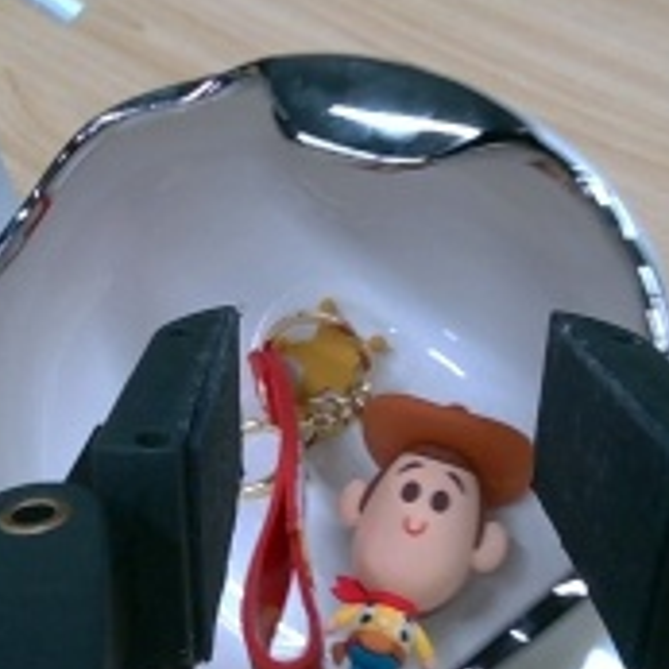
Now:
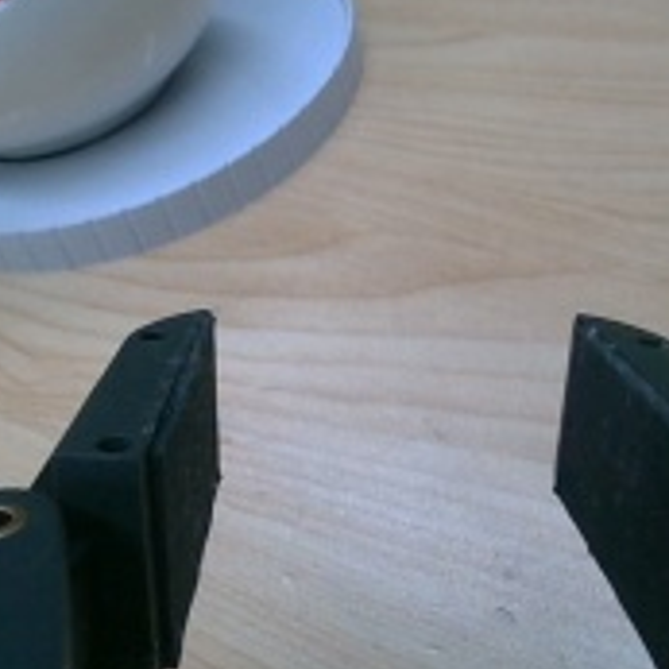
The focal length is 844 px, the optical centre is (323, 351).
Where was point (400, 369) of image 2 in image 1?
out of view
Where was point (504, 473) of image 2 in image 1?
out of view
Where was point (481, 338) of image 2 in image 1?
out of view
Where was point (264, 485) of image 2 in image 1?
out of view
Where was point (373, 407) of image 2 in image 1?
out of view
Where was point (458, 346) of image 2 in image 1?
out of view
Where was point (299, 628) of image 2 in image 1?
out of view
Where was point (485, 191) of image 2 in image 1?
out of view
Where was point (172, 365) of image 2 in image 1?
on the gripper
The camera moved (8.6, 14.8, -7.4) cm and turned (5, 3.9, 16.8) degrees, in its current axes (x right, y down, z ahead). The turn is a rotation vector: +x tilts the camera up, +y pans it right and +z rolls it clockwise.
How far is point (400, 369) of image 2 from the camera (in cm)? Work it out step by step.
Match in image 1: out of view, so can't triangulate
Depth ≈ 19.2 cm
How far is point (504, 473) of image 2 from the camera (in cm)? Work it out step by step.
Match in image 1: out of view, so can't triangulate
Depth ≈ 17.0 cm
